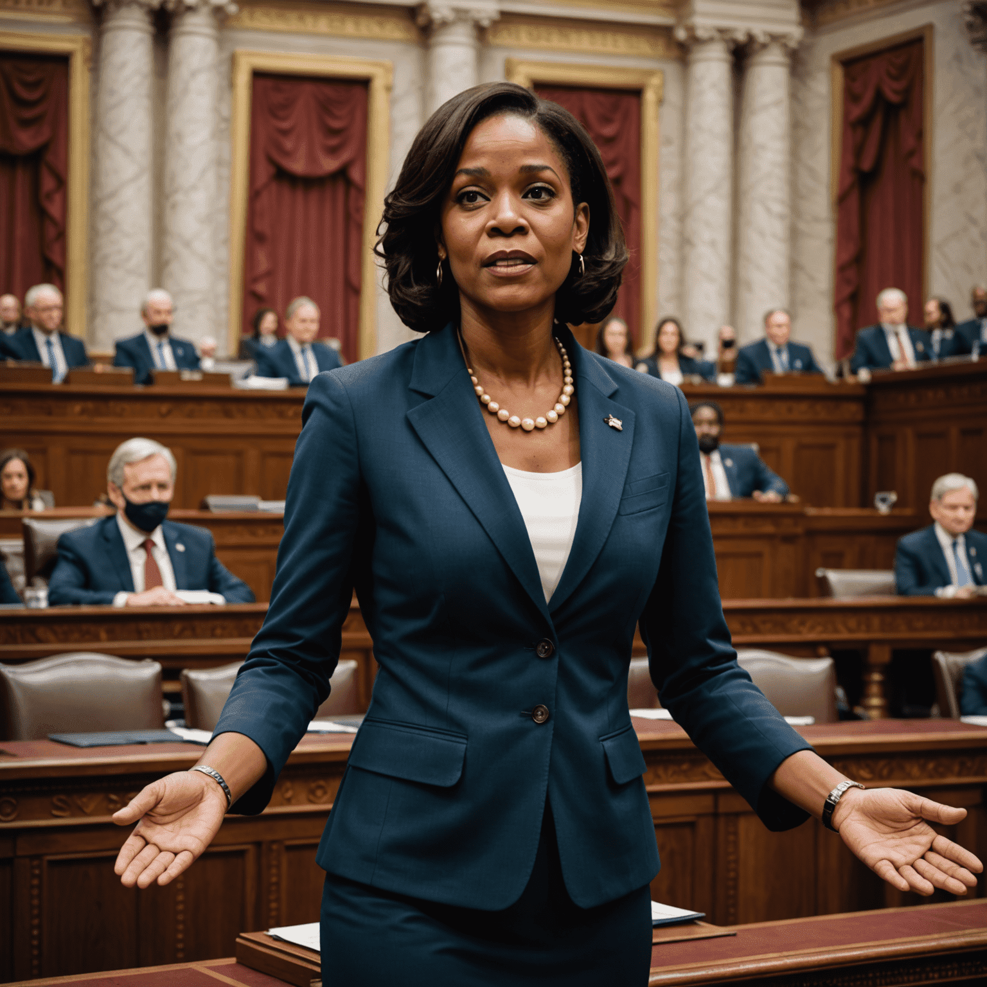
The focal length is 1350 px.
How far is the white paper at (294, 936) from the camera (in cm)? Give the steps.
Edge pixels: (267, 934), (319, 933)
Physical size ≈ 7.9 cm
Size in pixels = sqrt((319 - 267)^2 + (934 - 933)^2) = 52 px
Distance = focal length * physical size / size in pixels = 1350 * 7.9 / 52 = 205.1 cm
